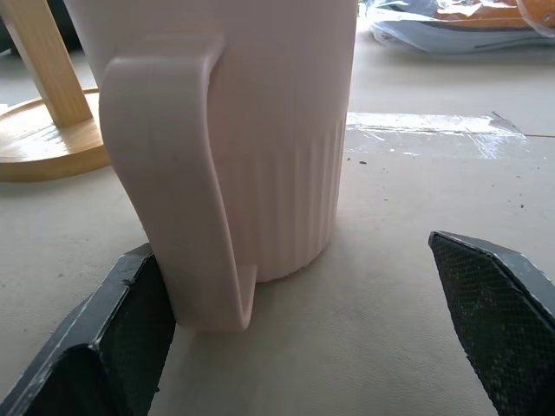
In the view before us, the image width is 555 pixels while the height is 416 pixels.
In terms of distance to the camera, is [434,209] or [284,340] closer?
[284,340]

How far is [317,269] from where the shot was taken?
0.125 metres

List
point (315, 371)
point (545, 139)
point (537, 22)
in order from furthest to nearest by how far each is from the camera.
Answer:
1. point (537, 22)
2. point (545, 139)
3. point (315, 371)

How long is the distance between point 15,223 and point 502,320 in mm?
192

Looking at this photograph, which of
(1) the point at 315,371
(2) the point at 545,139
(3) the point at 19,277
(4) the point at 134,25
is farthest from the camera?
(2) the point at 545,139

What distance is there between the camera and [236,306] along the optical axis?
0.083 meters

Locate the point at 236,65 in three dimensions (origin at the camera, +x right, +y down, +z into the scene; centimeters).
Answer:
(-0.8, -3.0, 7.2)

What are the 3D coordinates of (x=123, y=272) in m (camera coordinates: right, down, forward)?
(-0.030, 0.013, 0.068)

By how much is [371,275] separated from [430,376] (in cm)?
3.8

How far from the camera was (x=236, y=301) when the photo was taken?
8.1cm

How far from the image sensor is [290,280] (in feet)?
0.398

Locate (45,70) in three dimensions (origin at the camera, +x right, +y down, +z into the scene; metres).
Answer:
(-0.141, -0.086, 0.211)

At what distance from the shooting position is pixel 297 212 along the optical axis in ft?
0.339

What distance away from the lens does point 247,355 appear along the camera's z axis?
0.100 meters

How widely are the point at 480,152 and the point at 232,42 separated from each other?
174mm

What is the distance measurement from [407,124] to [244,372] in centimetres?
18.6

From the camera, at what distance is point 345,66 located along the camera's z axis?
0.092m

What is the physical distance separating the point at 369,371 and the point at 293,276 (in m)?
0.041

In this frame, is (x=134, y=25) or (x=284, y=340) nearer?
(x=134, y=25)

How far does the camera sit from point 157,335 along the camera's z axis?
73mm

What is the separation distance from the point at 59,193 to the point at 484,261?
0.191m

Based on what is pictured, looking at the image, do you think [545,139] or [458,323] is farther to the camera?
[545,139]

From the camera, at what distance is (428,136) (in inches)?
8.09
